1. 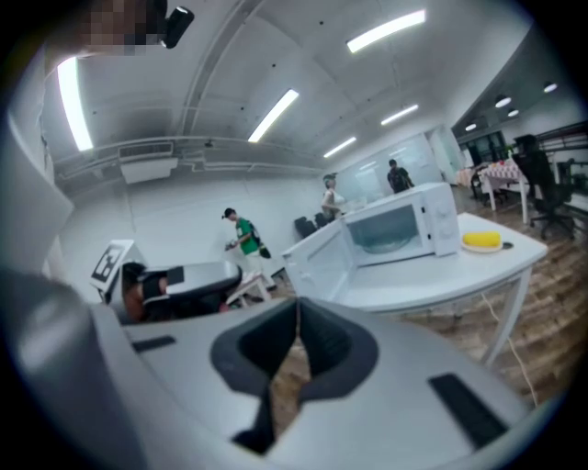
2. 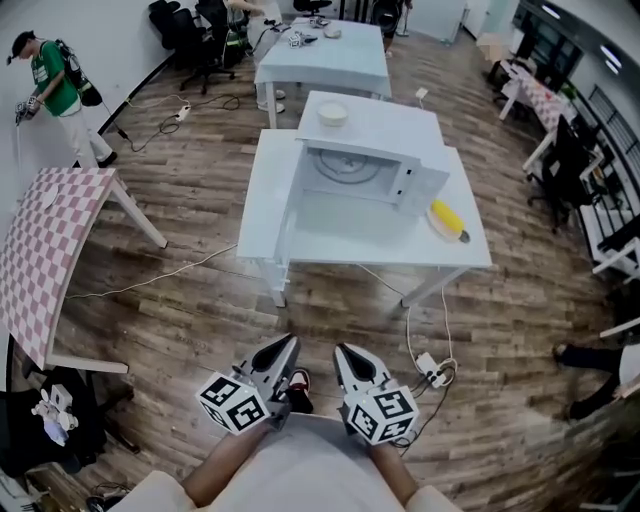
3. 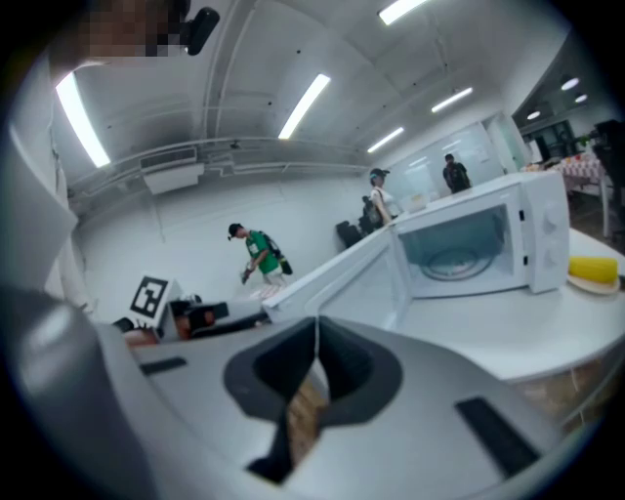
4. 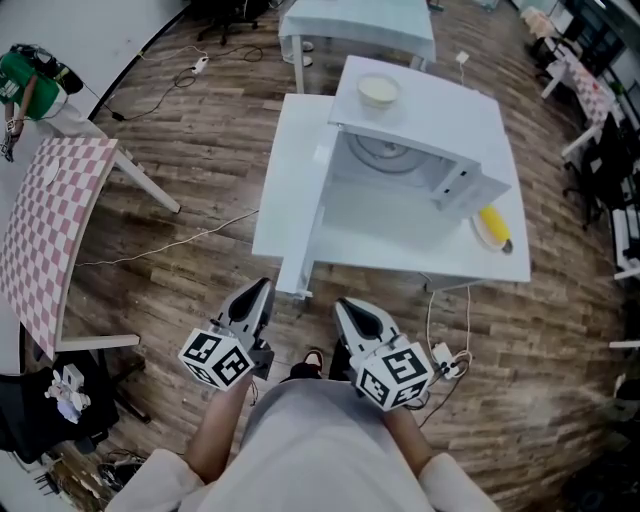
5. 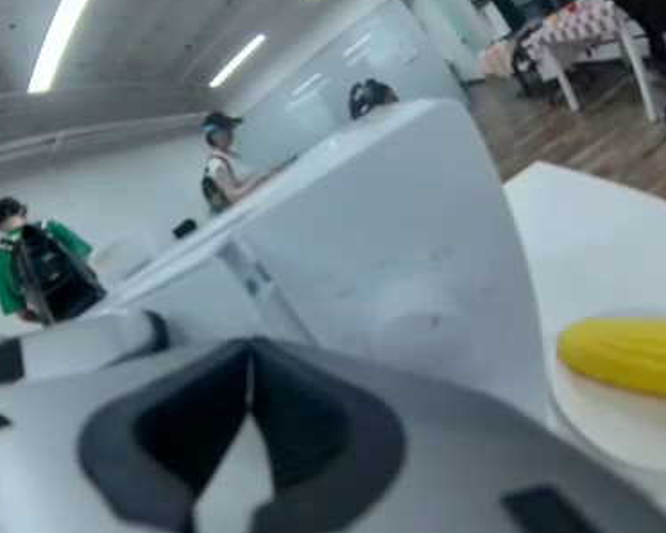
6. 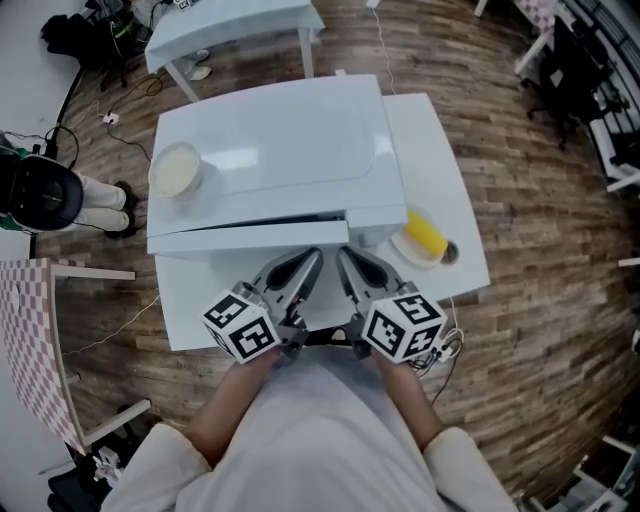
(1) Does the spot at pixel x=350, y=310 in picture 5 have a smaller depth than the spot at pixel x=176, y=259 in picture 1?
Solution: Yes
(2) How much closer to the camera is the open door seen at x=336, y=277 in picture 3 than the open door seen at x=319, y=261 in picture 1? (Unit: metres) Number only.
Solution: 0.19
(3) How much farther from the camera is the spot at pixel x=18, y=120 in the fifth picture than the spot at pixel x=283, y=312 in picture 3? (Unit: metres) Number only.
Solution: 1.23
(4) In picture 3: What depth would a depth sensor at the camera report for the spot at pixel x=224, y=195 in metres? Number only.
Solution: 2.73
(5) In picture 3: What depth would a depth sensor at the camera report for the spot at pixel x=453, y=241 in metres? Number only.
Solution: 0.44
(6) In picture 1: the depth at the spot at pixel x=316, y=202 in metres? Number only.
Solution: 5.42
